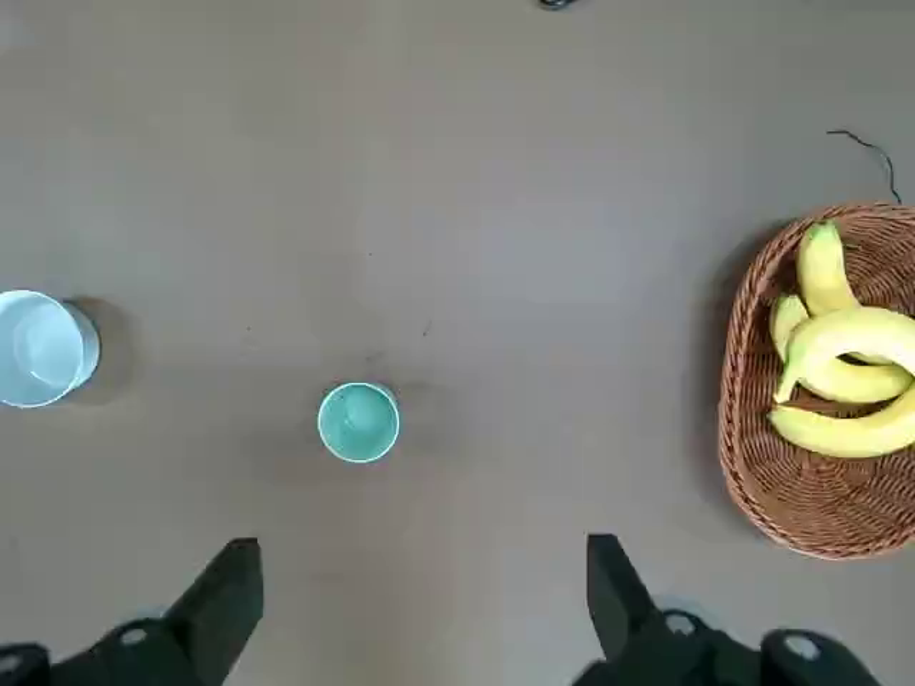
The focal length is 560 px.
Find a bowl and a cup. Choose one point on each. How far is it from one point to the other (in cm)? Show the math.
Bowl: at (45, 346), depth ≈ 59.1 cm
Cup: at (358, 423), depth ≈ 58.4 cm
Difference across the image ≈ 34.9 cm
Depth difference = 59.1 - 58.4 = 0.7 cm
Distance = √(difference across the image² + depth difference²) = √(34.9² + 0.7²) = 34.9 cm
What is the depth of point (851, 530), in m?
0.556
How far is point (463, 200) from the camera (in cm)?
58.8
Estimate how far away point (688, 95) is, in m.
0.575
